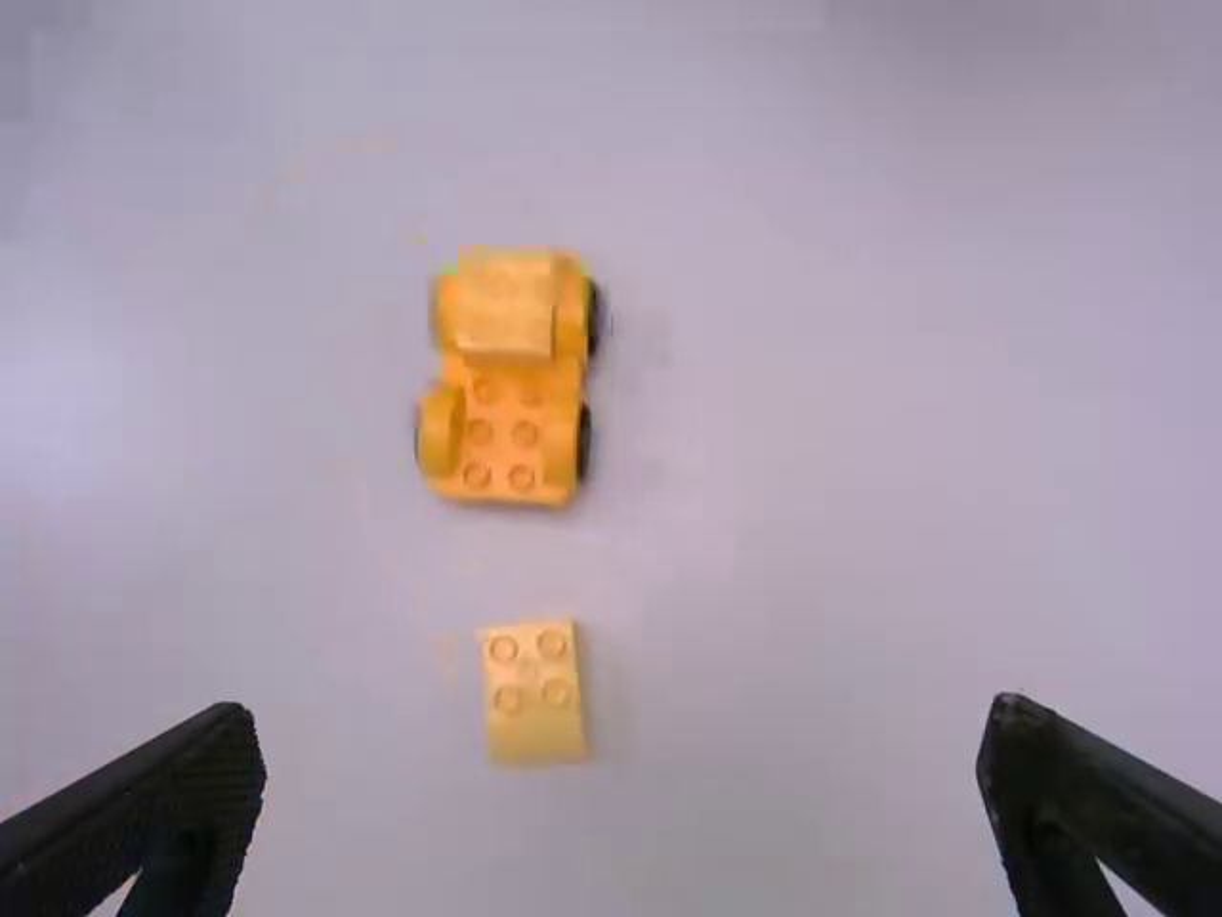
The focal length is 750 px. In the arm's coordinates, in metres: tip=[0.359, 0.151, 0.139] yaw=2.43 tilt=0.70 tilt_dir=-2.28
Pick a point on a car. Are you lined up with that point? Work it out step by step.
Car: pixel (510, 390)
Where the gripper would land, going straight down: (624, 686)
Error right in the image: about -0.040 m
Error up in the image: about 0.104 m
Image right, in the arm's axes = (cos(yaw), sin(yaw)) = (cos(2.43), sin(2.43)) = (-0.757, 0.653)
Image up, in the arm's axes = (-sin(yaw), cos(yaw)) = (-0.653, -0.757)
Move = error right * image right + error up * image up = -0.040 * (-0.757, 0.653) + 0.104 * (-0.653, -0.757) = (-0.038, -0.105) m
New position = tip + move = (0.359, 0.151) + (-0.038, -0.105) = (0.321, 0.046) m
Length of the move = sqrt((-0.038)^2 + (-0.105)^2) = 0.112 m
Lined up (within 0.02 m)? 0.112 >= 0.02, so no
